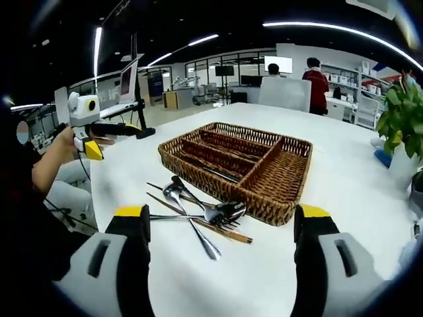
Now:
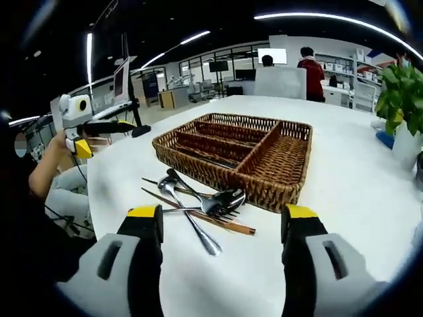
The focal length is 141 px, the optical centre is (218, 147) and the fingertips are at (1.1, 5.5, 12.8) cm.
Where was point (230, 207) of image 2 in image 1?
[231, 218]
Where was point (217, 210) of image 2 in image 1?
[219, 219]
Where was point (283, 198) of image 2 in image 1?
[279, 213]
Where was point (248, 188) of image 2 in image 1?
[248, 202]
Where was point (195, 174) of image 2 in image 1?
[200, 183]
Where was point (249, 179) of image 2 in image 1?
[250, 194]
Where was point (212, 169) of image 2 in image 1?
[217, 182]
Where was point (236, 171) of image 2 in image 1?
[239, 186]
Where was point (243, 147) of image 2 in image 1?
[246, 162]
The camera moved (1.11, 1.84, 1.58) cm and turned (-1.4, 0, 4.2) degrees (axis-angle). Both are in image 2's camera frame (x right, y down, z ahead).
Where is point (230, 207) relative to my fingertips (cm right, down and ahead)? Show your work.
In image 1: (231, 218)
Lens distortion: small
Without the rotation = (231, 218) rotated by (1.4, 0, -4.2) degrees = (236, 213)
Shift in x = 236 - 230 = 6 px, too small to triangulate
Estimated depth ≈ 17.3 cm
Right of the camera ≈ 1.5 cm
Down from the camera ≈ 7.9 cm
From the fingertips = (right, down, depth) - fingertips = (1.5, 7.9, 17.3) - (1.1, 5.5, 12.8) = (0.4, 2.4, 4.5) cm
Between the fingers? no
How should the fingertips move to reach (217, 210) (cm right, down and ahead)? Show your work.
In image 1: (219, 219)
Lens distortion: small
Without the rotation = (219, 219) rotated by (1.4, 0, -4.2) degrees = (224, 214)
Shift in x = 224 - 217 = 7 px, too small to triangulate
Estimated depth ≈ 17.6 cm
Right of the camera ≈ -0.3 cm
Down from the camera ≈ 8.5 cm
From the fingertips = (right, down, depth) - fingertips = (-0.3, 8.5, 17.6) - (1.1, 5.5, 12.8) = (-1.4, 3.0, 4.8) cm
Between the fingers? no
